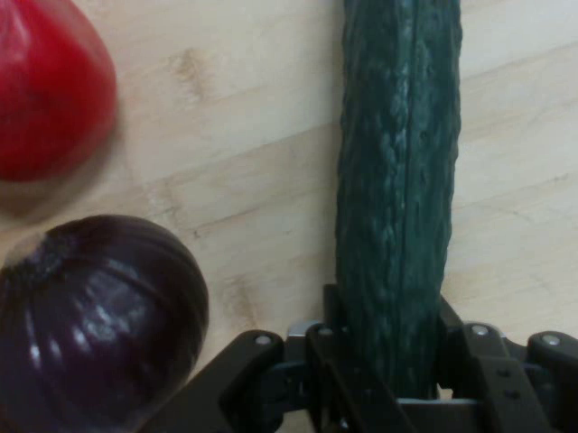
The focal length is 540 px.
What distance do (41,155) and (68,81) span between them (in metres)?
0.03

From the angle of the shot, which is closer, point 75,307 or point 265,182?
point 75,307

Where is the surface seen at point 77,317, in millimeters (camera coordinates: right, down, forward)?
(-64, 31, 165)

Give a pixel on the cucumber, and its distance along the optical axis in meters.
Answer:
(396,180), 0.147 meters

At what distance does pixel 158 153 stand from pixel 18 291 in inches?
3.29

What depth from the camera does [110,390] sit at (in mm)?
164

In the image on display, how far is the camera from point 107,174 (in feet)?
0.77

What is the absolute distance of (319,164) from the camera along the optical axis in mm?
226

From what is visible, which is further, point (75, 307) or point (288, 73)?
point (288, 73)

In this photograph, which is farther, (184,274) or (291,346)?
(184,274)

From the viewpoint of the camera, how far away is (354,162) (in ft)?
0.51

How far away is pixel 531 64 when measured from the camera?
0.721 feet

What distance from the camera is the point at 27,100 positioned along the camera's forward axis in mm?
183

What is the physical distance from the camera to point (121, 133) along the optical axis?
9.21 inches

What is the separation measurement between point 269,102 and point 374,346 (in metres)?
0.12

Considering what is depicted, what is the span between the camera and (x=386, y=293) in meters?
0.15

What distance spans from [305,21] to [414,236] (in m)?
0.12

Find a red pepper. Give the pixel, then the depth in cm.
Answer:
(50, 86), 18.6 cm

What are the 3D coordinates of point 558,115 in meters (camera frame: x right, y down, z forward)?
(0.106, -0.040, 0.218)

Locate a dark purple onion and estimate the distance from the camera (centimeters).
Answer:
(95, 317), 16.6 centimeters
